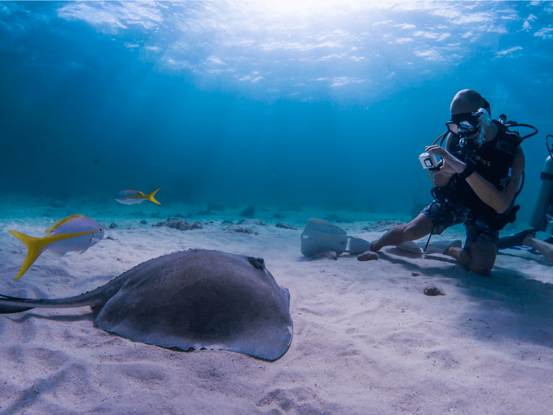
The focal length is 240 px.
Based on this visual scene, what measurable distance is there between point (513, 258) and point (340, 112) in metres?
59.8

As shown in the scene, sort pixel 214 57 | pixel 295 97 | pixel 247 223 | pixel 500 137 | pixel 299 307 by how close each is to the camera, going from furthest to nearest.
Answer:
pixel 295 97 → pixel 214 57 → pixel 247 223 → pixel 500 137 → pixel 299 307

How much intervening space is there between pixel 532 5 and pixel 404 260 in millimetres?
25609

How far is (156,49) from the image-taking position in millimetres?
28828

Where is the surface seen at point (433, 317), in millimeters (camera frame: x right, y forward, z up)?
(1787, 2719, -1246)

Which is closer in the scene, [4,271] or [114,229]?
[4,271]

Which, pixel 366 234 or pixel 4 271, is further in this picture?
pixel 366 234

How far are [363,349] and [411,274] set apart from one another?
2.45 m

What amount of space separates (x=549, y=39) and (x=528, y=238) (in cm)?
2776

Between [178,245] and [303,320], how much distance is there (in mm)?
4017

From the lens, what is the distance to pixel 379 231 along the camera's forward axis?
890 centimetres

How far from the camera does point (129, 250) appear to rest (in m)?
5.04

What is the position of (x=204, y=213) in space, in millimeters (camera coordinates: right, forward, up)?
(-4932, 16391, -390)

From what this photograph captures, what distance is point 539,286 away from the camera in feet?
11.6

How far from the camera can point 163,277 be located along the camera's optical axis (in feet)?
7.13

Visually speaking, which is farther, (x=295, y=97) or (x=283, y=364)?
(x=295, y=97)

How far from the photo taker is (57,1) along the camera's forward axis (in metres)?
21.0

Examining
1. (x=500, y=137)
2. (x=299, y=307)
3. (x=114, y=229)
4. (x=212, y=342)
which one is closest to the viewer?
(x=212, y=342)

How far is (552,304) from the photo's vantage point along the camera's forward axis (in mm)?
3027

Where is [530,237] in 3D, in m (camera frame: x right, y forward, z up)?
(5.53, 5.21, -0.64)

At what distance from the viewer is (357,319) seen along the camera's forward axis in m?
2.69

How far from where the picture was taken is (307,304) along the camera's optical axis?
3.02 metres

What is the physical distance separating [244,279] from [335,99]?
5273cm
